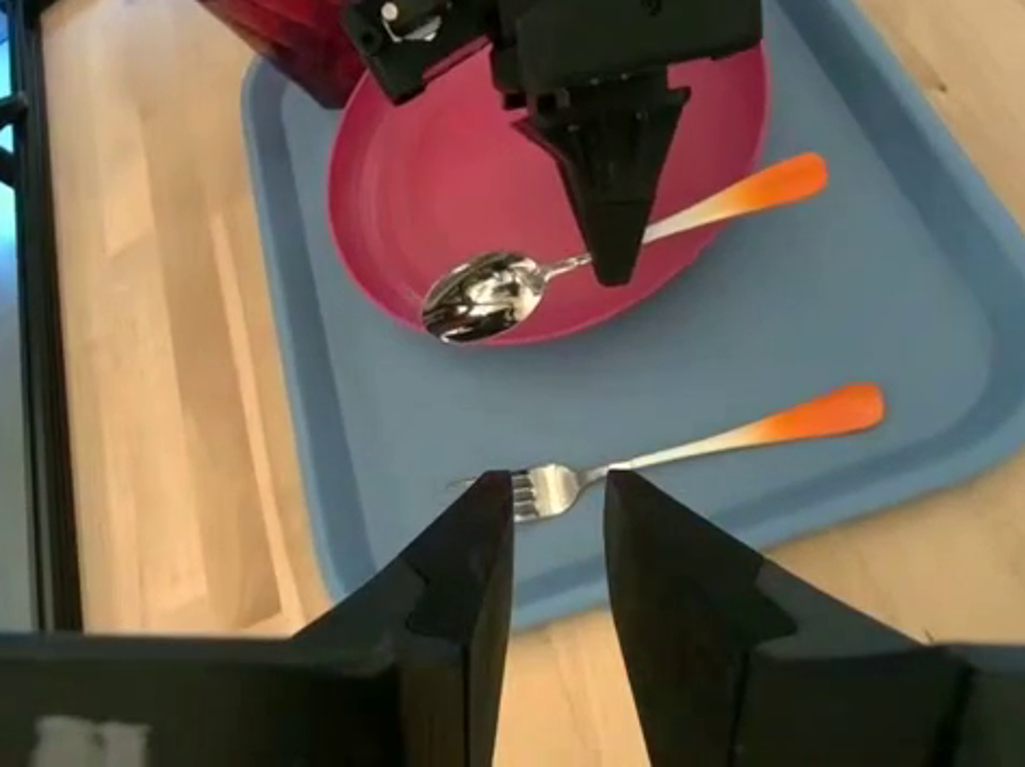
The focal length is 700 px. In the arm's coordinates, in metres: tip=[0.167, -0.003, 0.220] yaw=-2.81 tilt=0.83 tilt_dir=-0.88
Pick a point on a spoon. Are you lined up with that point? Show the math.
Spoon: at (538, 274)
Where the gripper would land if lowered straight down: (705, 629)
Gap right in the picture ≈ -0.040 m
Gap up in the picture ≈ 0.129 m
Picture right, in the arm's axes = (cos(yaw), sin(yaw)) = (cos(-2.81), sin(-2.81)) = (-0.946, -0.326)
Picture up, in the arm's axes = (-sin(yaw), cos(yaw)) = (0.326, -0.946)
Move = gap right × picture right + gap up × picture up = -0.040 × (-0.946, -0.326) + 0.129 × (0.326, -0.946) = (0.080, -0.109) m
Target = tip + move = (0.167, -0.003) + (0.080, -0.109) = (0.247, -0.112) m
Length of the move = √(0.080² + (-0.109)²) = 0.135 m
Lined up (within 0.02 m)? 0.135 ≥ 0.02, so no
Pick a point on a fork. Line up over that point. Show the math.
Fork: at (701, 447)
Where the gripper would land if lowered straight down: (705, 629)
Gap right in the picture ≈ 0.008 m
Gap up in the picture ≈ 0.081 m
Picture right, in the arm's axes = (cos(yaw), sin(yaw)) = (cos(-2.81), sin(-2.81)) = (-0.946, -0.326)
Picture up, in the arm's axes = (-sin(yaw), cos(yaw)) = (0.326, -0.946)
Move = gap right × picture right + gap up × picture up = 0.008 × (-0.946, -0.326) + 0.081 × (0.326, -0.946) = (0.019, -0.079) m
Target = tip + move = (0.167, -0.003) + (0.019, -0.079) = (0.186, -0.082) m
Length of the move = √(0.019² + (-0.079)²) = 0.081 m
Already lined up (within 0.02 m)? 0.081 ≥ 0.02, so no
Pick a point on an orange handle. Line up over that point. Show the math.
Orange handle: at (766, 187)
Where the gripper would land if lowered straight down: (705, 629)
Gap right in the picture ≈ 0.051 m
Gap up in the picture ≈ 0.157 m
Picture right, in the arm's axes = (cos(yaw), sin(yaw)) = (cos(-2.81), sin(-2.81)) = (-0.946, -0.326)
Picture up, in the arm's axes = (-sin(yaw), cos(yaw)) = (0.326, -0.946)
Move = gap right × picture right + gap up × picture up = 0.051 × (-0.946, -0.326) + 0.157 × (0.326, -0.946) = (0.003, -0.165) m
Target = tip + move = (0.167, -0.003) + (0.003, -0.165) = (0.170, -0.168) m
Length of the move = √(0.003² + (-0.165)²) = 0.165 m
Already lined up (within 0.02 m)? 0.165 ≥ 0.02, so no
